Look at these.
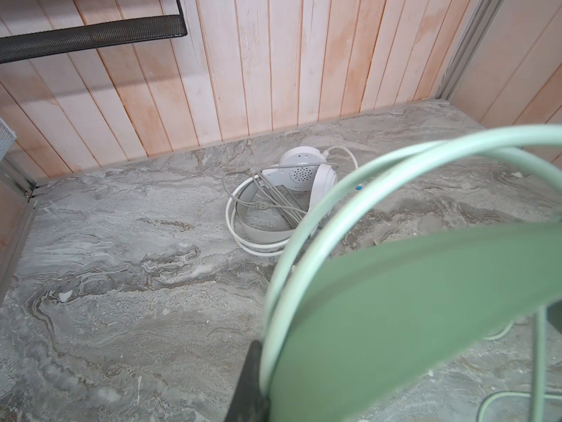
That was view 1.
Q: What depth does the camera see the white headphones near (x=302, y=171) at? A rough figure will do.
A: 47 cm
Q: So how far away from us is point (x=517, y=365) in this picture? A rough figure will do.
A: 33 cm
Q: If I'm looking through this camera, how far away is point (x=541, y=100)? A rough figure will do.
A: 60 cm
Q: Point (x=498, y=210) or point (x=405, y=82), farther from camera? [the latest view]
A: Point (x=405, y=82)
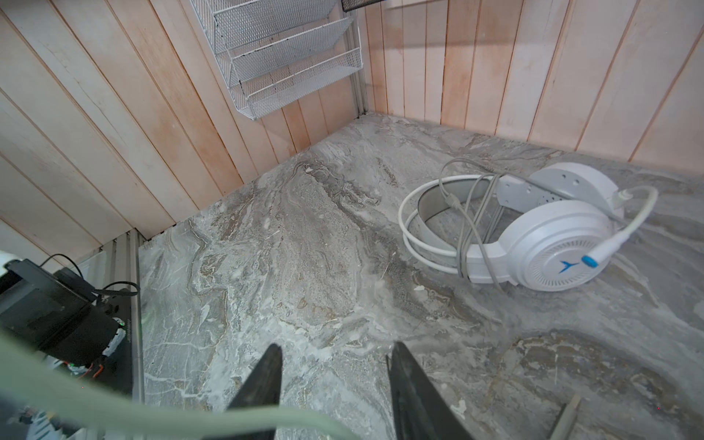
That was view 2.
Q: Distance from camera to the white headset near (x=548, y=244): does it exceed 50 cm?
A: No
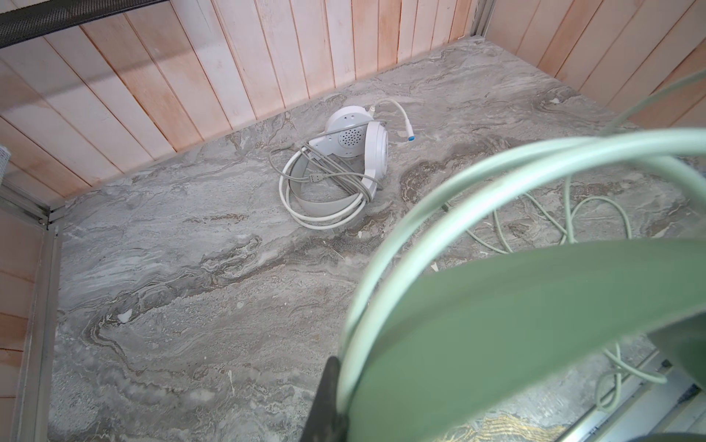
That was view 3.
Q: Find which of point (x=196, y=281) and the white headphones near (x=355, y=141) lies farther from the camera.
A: The white headphones near (x=355, y=141)
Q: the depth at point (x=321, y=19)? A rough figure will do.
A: 55 cm
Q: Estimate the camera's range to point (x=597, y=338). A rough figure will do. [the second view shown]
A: 23 cm
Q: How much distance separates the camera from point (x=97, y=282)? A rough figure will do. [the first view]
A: 39 cm
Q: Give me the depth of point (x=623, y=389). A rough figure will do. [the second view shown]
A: 20 cm
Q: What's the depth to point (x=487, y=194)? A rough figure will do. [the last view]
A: 6 cm
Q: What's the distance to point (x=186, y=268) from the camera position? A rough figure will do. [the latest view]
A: 42 cm
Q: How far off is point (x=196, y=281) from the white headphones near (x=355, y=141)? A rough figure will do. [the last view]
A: 36 cm
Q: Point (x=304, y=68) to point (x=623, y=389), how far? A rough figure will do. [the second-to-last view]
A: 75 cm
